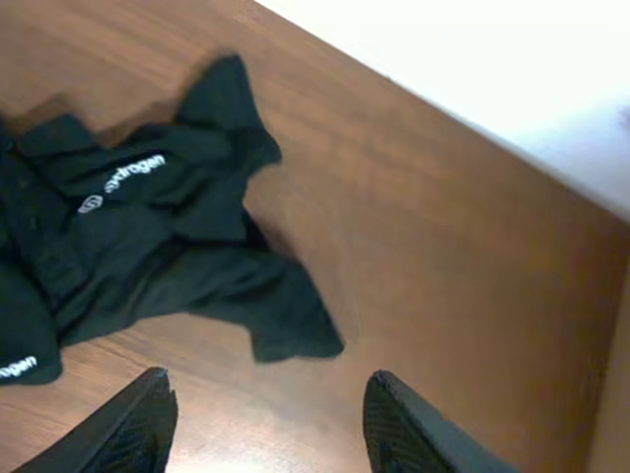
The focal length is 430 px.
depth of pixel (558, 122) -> 53.8 centimetres
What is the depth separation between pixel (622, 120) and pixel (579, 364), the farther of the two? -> 11.2 centimetres
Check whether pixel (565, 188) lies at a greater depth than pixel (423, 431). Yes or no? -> yes
